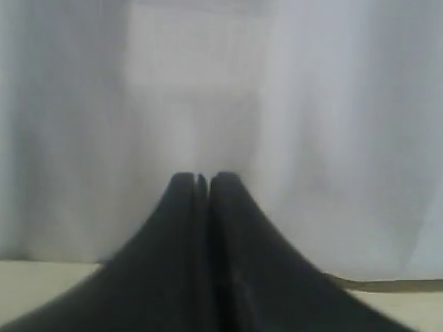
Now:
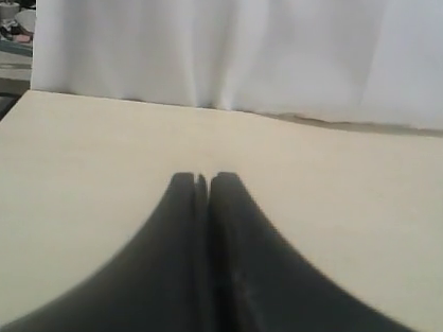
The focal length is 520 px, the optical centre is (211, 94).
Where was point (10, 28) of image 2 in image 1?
out of view
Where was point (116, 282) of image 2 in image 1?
on the gripper
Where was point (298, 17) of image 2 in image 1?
[334, 172]
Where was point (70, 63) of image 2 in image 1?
[24, 225]
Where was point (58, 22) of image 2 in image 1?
[5, 182]
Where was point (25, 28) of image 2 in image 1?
out of view
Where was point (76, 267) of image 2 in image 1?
out of view
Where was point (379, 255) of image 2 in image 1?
out of view
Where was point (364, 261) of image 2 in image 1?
out of view
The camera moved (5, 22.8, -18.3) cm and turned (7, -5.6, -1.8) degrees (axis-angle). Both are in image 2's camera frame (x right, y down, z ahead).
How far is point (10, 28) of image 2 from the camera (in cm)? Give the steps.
Match in image 1: out of view, so can't triangulate
Depth ≈ 94.8 cm
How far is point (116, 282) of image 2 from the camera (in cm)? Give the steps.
Match in image 1: it moves with the camera, so can't triangulate
Depth ≈ 7.1 cm
